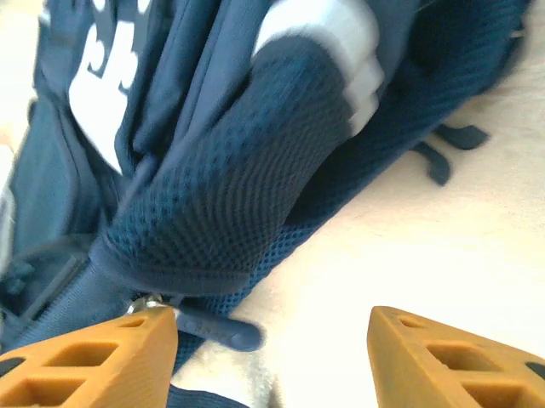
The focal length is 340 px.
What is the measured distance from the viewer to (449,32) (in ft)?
0.419

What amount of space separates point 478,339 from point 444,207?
0.296 ft

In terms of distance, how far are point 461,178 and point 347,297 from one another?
80mm

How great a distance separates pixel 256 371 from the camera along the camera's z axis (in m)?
0.206

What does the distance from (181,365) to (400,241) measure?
0.179 m

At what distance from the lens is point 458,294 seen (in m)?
0.146

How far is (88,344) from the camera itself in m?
0.072

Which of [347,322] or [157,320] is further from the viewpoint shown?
[347,322]

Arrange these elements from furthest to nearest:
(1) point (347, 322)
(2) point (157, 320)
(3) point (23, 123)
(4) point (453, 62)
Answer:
(3) point (23, 123)
(1) point (347, 322)
(4) point (453, 62)
(2) point (157, 320)

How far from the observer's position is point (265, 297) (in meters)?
0.206

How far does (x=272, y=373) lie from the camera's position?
199mm

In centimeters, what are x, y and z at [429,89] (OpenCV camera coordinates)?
(6.3, -4.5, 13.3)

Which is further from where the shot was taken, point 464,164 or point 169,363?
point 464,164

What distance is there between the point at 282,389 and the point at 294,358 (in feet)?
0.071

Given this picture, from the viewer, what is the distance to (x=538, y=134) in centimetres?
13.3

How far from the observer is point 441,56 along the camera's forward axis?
0.130m

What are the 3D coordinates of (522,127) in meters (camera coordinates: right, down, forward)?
(0.103, -0.031, 0.136)

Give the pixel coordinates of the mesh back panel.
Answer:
[230,187]
